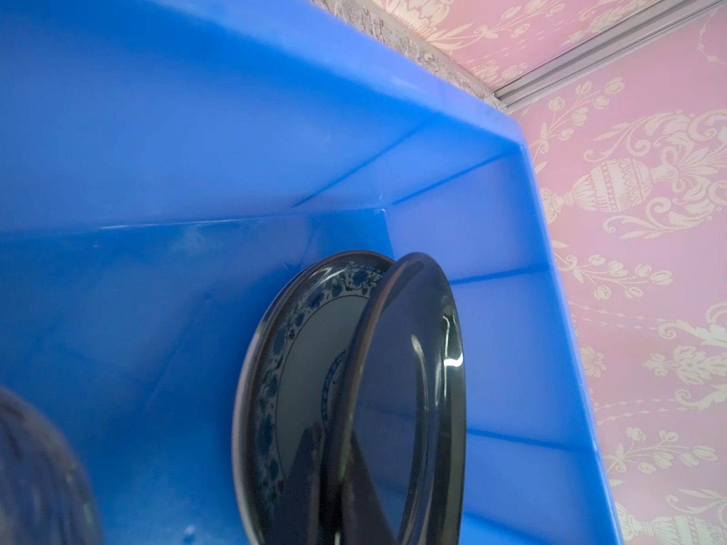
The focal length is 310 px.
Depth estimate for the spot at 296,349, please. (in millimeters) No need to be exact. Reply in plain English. About 137 millimeters.
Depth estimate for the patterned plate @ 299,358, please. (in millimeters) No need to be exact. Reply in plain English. About 139 millimeters.
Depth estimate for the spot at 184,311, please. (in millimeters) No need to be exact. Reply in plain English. About 114 millimeters.
